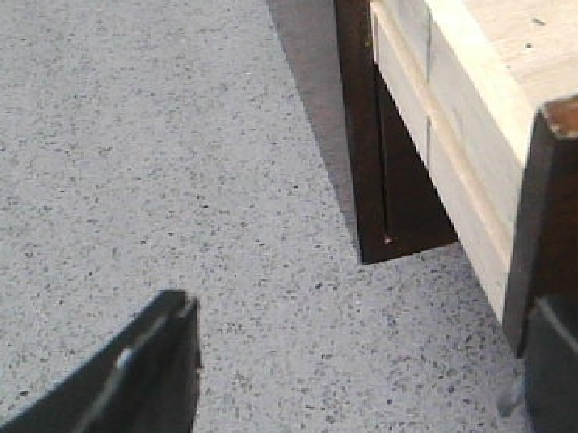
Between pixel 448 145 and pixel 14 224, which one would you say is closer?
pixel 448 145

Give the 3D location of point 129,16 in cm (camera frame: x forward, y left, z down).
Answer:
(52.1, 10.8, -13.6)

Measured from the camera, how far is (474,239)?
0.637 ft

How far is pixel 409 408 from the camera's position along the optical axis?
0.308 m

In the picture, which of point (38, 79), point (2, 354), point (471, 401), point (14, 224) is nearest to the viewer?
point (471, 401)

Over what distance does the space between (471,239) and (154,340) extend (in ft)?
0.389

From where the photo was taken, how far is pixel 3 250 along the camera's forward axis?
0.393 metres

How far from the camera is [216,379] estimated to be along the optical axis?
1.082 ft

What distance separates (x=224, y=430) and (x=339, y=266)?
0.287 feet

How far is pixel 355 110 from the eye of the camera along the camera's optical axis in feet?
0.930

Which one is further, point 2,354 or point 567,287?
point 2,354

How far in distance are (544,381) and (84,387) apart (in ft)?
0.193

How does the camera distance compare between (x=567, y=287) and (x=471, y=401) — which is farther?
(x=471, y=401)

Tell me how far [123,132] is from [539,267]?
326mm

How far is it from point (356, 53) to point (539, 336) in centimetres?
17.5

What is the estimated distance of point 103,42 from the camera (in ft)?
1.651

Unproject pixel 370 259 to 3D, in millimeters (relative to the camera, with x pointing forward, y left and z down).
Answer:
(352, -37, 20)

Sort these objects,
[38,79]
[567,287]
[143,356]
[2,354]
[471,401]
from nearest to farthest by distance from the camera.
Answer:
1. [143,356]
2. [567,287]
3. [471,401]
4. [2,354]
5. [38,79]

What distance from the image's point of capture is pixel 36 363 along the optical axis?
348mm

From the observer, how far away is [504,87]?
0.159 metres

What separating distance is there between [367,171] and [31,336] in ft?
0.544

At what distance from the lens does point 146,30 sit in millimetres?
507

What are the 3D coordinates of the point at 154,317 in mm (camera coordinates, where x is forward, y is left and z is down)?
(105, 17, 13)
